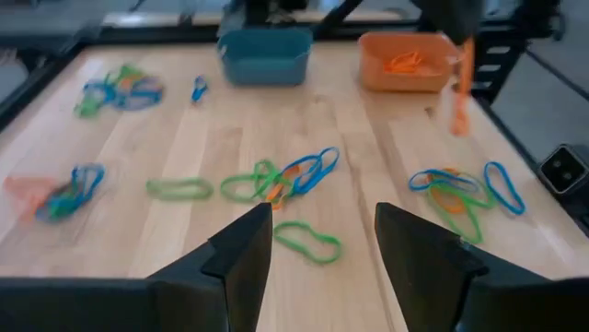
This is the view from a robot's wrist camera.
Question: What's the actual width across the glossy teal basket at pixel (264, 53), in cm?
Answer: 13.8

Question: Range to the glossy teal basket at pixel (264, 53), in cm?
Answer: 55.4

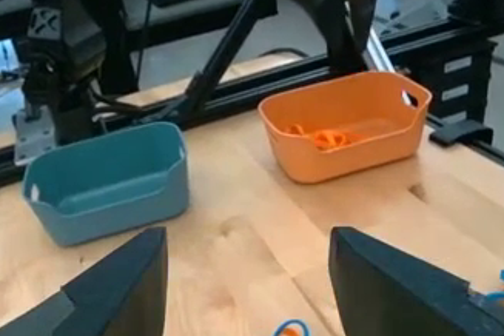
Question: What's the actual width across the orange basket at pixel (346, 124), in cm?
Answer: 15.5

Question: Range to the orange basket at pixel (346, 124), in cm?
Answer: 55.1

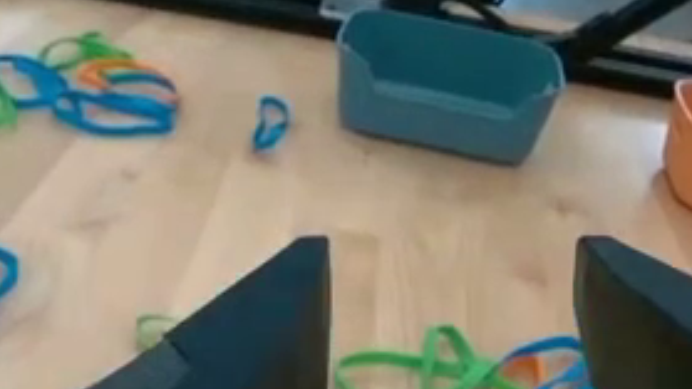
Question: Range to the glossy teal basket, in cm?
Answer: 61.1

